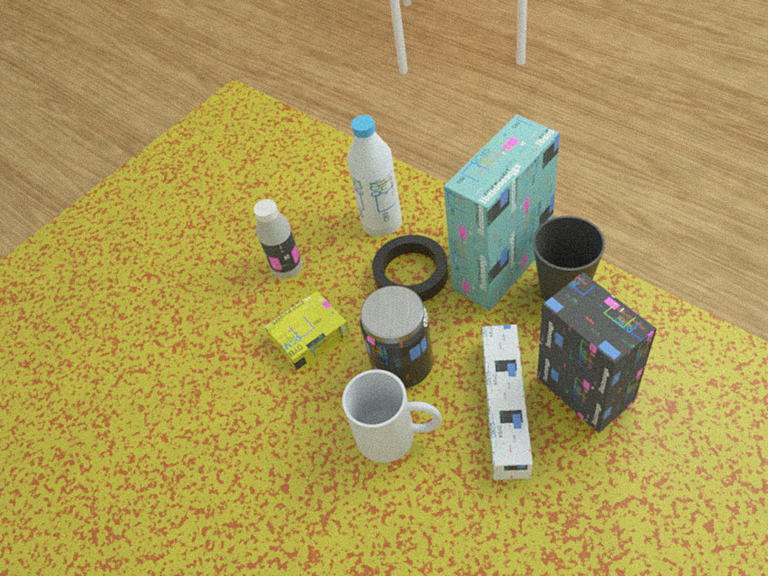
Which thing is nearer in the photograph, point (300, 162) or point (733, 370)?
point (733, 370)

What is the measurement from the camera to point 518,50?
2.353 meters

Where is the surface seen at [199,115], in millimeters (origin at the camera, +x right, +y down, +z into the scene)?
(-329, -308, 1329)

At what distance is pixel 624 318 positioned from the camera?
2.565ft

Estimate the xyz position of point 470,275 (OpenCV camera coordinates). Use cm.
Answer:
(11.2, -1.6, 97.2)

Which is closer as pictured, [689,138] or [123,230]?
[123,230]

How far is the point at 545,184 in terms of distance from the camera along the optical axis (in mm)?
939

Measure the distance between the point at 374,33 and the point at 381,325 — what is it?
77.23 inches

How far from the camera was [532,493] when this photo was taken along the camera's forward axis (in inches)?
33.43

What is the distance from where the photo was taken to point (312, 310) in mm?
1006

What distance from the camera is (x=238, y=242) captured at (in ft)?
3.725

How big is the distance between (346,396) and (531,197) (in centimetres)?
33.5

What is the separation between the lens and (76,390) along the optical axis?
3.323 ft

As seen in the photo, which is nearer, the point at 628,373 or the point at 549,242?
the point at 628,373

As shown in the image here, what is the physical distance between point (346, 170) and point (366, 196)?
0.173m

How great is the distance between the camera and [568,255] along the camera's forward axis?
0.997m

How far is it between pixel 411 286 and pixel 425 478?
26.6 centimetres
